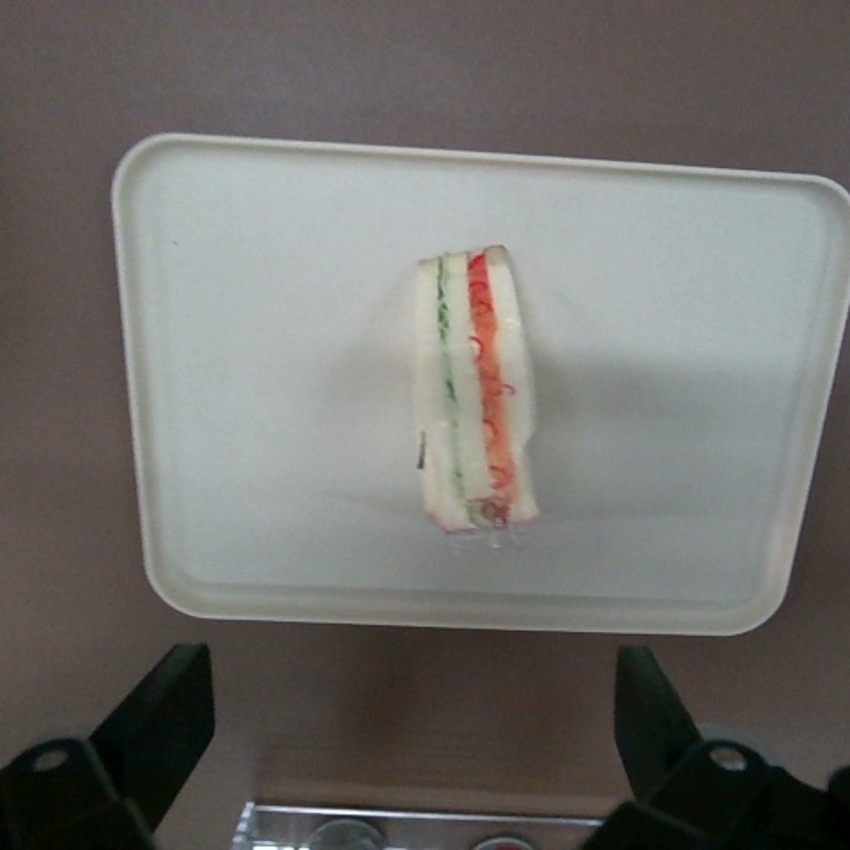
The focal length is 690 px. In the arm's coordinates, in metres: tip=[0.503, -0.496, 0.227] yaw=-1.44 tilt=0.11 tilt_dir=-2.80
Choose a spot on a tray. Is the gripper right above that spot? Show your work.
Tray: at (687, 291)
Going straight down, the gripper lands at: (434, 437)
Error right in the image ≈ 0.135 m
Error up in the image ≈ 0.068 m
Image right, in the arm's axes = (cos(yaw), sin(yaw)) = (cos(-1.44), sin(-1.44)) = (0.130, -0.991)
Image up, in the arm's axes = (-sin(yaw), cos(yaw)) = (0.991, 0.130)
Move = error right × image right + error up × image up = 0.135 × (0.130, -0.991) + 0.068 × (0.991, 0.130) = (0.085, -0.125) m
New position = tip + move = (0.503, -0.496) + (0.085, -0.125) = (0.588, -0.621) m
Length of the move = √(0.085² + (-0.125)²) = 0.151 m
Lined up (within 0.02 m)? 0.151 ≥ 0.02, so no
